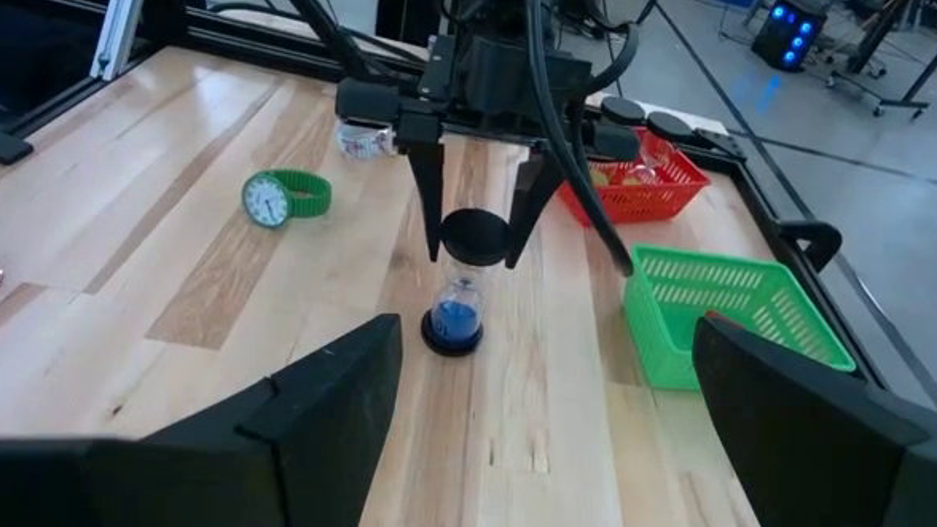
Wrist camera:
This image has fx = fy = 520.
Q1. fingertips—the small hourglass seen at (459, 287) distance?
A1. The gap is 251 mm.

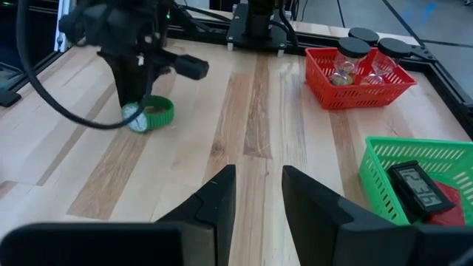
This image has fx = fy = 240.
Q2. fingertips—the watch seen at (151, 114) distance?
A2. The gap is 254 mm.

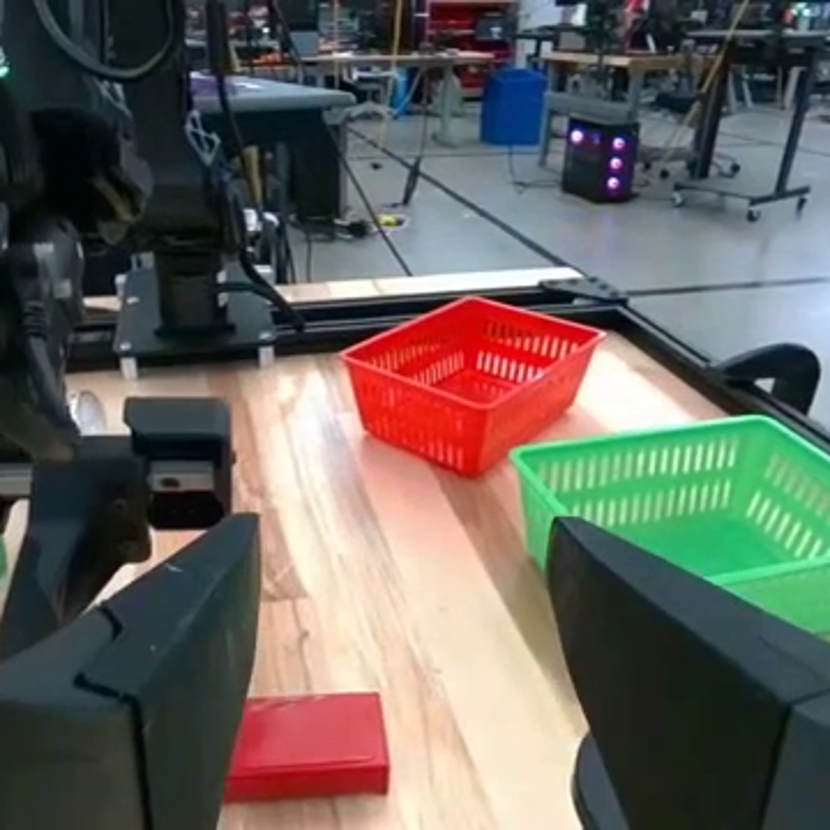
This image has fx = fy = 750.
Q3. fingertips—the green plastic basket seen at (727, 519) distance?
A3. The gap is 363 mm.

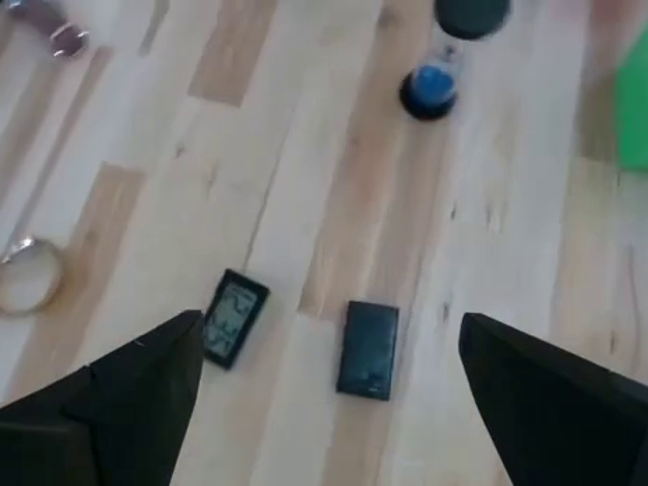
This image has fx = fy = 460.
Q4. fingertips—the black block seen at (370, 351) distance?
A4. The gap is 203 mm.

